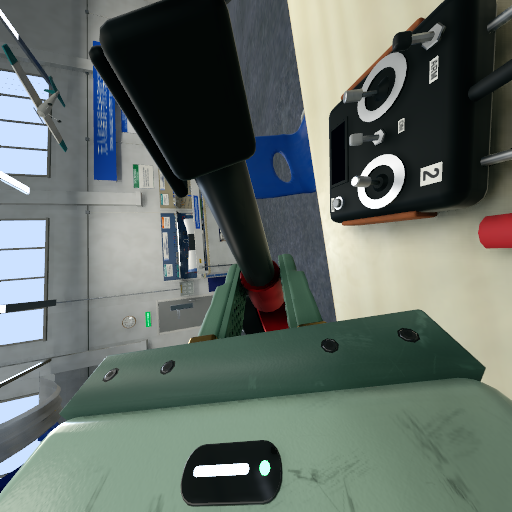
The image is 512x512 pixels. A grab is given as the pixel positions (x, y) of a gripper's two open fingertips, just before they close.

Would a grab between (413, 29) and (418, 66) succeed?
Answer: Yes

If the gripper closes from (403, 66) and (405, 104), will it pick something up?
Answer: No

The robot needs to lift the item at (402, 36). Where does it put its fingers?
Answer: [[423, 18], [423, 62]]

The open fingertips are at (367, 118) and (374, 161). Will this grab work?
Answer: Yes

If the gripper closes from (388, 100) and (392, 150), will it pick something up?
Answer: No

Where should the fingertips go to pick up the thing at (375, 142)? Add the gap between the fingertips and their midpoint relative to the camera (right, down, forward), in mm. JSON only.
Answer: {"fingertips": [[370, 123], [375, 152]], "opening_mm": 33, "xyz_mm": [128, -129, 208]}

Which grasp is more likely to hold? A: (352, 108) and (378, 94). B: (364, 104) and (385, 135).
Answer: A

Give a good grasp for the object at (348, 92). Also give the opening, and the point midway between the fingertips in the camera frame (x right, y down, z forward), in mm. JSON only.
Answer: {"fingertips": [[367, 80], [370, 109]], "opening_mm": 32, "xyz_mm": [123, -176, 208]}

